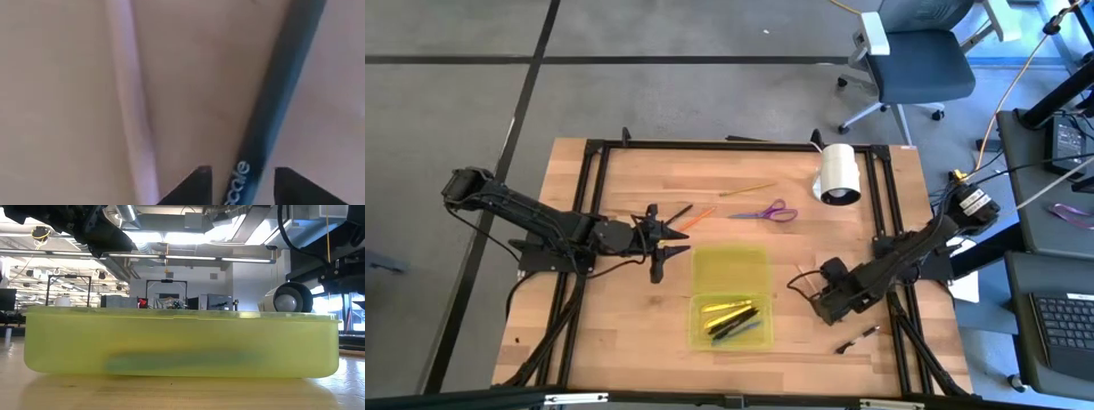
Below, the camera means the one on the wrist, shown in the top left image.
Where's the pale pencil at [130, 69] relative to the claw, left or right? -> left
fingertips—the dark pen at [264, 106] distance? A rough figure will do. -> 2 centimetres
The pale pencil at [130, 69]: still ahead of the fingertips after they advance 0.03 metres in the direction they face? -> nope
